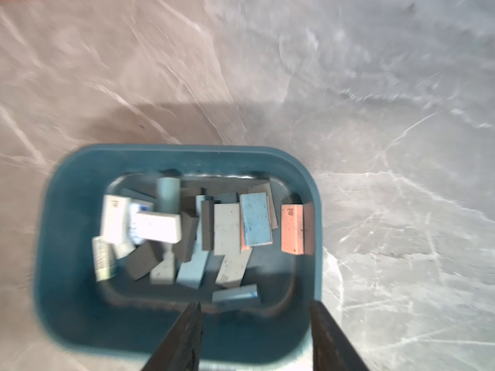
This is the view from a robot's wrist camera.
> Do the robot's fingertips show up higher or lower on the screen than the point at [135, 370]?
higher
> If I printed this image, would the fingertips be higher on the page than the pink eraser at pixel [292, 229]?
nope
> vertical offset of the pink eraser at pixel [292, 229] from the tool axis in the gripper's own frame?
down by 5.7 cm
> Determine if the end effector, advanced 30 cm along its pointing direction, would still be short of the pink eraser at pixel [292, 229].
nope
